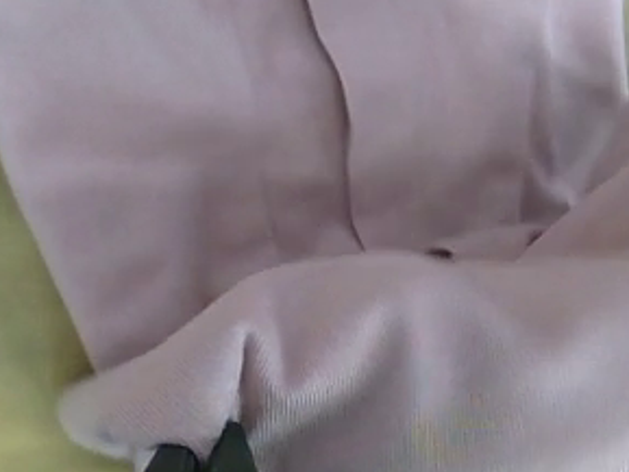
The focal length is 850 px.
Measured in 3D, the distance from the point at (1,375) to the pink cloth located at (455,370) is 16.1 cm.
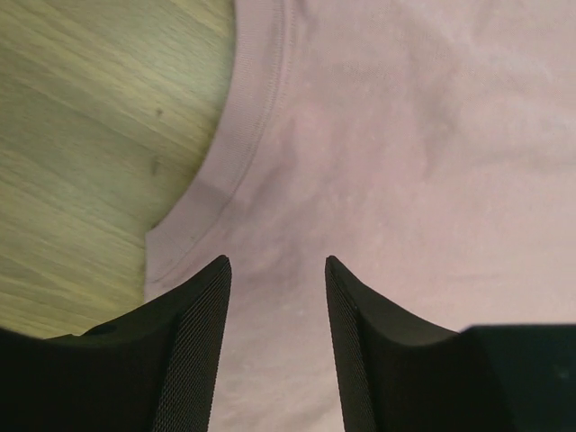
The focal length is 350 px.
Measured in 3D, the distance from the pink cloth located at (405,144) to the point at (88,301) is 19.9 cm.
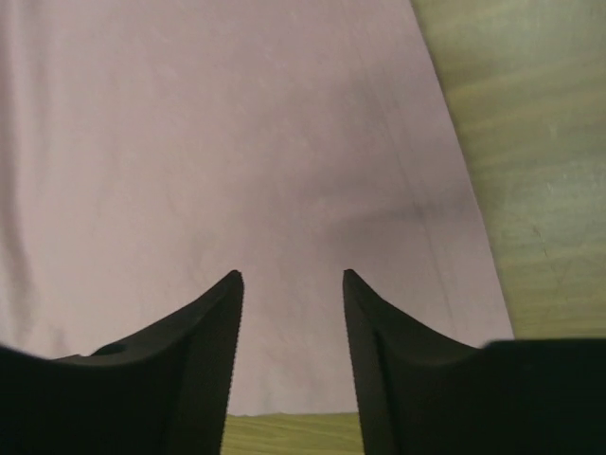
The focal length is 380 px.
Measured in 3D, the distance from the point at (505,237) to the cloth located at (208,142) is 15.8 cm.
